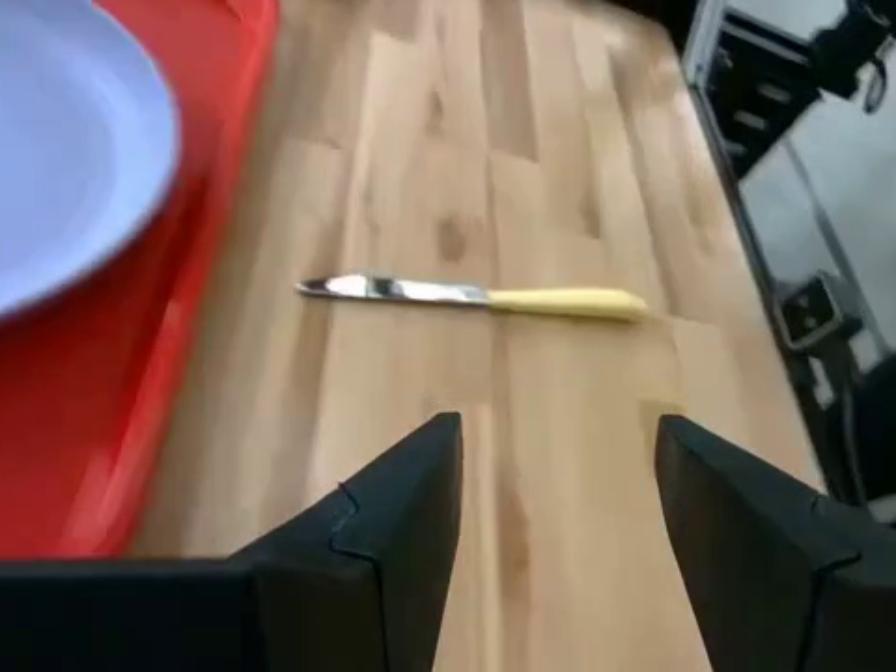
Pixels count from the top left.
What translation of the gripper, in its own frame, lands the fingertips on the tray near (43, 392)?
Left: 8.0 inches, then down: 1.9 inches, then forward: 5.0 inches.

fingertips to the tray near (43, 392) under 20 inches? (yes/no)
Yes.

